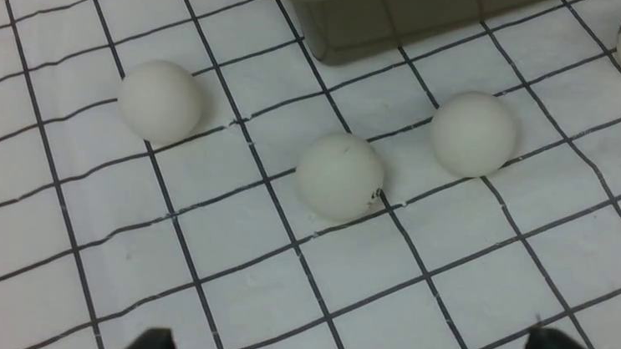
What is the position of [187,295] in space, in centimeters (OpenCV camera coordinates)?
(-5.5, 5.5, 34.1)

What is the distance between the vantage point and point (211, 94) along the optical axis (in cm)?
40.3

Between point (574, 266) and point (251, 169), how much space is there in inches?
6.28

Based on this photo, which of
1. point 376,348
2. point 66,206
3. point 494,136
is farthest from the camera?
point 66,206

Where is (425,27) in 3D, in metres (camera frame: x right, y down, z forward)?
(0.061, -0.077, 0.396)

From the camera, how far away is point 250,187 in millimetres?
370

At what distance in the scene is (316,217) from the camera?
358mm

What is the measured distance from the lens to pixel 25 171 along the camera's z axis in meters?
0.385

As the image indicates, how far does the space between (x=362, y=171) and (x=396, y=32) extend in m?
0.095

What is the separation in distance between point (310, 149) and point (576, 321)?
0.455 feet

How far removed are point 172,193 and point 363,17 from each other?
12.6 centimetres

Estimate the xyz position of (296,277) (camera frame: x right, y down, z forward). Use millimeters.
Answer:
(-6, 47, 342)

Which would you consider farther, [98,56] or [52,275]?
[98,56]

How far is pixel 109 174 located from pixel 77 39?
96 mm

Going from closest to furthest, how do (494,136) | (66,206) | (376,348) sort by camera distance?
(376,348) → (494,136) → (66,206)

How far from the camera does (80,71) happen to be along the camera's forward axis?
418mm

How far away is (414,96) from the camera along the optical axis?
1.287 ft

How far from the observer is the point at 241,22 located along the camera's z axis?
1.409 feet

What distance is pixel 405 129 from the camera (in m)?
0.382

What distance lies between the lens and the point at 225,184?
0.372 meters

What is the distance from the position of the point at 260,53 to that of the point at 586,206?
18.8 centimetres

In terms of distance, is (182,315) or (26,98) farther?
(26,98)

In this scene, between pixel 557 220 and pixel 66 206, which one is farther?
pixel 66 206
